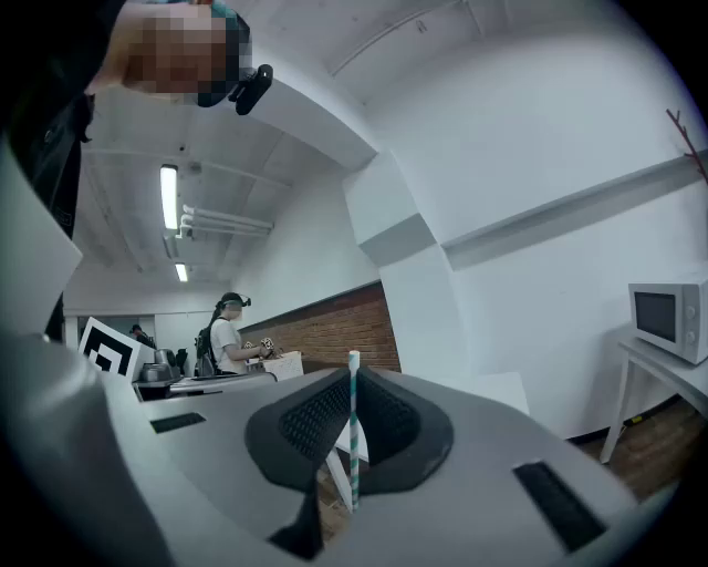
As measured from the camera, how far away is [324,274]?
1.499 meters

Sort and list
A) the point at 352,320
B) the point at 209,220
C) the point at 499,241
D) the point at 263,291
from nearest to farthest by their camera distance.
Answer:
the point at 499,241 < the point at 352,320 < the point at 209,220 < the point at 263,291

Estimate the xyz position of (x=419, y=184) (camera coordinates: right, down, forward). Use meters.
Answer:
(0.396, -0.598, 0.907)

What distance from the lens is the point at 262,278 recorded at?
2550mm

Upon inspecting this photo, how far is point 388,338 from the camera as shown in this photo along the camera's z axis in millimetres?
1206

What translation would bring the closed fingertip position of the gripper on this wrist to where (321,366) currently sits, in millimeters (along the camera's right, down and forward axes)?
(-370, 886, 1618)

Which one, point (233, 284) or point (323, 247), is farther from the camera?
point (233, 284)

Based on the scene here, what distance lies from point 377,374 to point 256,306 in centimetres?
328.1

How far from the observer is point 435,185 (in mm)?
845

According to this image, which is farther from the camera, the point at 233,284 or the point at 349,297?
the point at 233,284

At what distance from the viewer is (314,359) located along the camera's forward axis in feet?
5.925

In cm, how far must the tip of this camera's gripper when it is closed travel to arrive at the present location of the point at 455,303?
82.1

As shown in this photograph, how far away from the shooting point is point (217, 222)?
73.87 inches

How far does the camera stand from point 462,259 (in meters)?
0.879

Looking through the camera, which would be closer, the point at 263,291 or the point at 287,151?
the point at 287,151

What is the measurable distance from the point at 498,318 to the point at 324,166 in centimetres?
201.2

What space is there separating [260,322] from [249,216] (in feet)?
6.096

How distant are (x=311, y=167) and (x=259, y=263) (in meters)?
1.807

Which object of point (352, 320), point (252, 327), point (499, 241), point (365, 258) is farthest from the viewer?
point (252, 327)

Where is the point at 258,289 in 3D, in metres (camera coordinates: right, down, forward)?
(-1.702, 0.140, 2.694)

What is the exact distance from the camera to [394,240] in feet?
2.900

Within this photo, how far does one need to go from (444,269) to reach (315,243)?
3.989 ft

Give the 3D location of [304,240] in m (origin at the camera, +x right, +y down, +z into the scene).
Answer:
(-0.546, -0.440, 1.736)

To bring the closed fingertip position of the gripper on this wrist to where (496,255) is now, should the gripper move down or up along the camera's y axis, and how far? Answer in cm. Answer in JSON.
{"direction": "up", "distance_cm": 19.8}

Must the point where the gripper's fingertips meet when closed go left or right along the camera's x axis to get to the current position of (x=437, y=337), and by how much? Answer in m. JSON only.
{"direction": "right", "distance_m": 0.439}

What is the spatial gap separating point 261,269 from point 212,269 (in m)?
2.255

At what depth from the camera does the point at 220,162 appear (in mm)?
1353
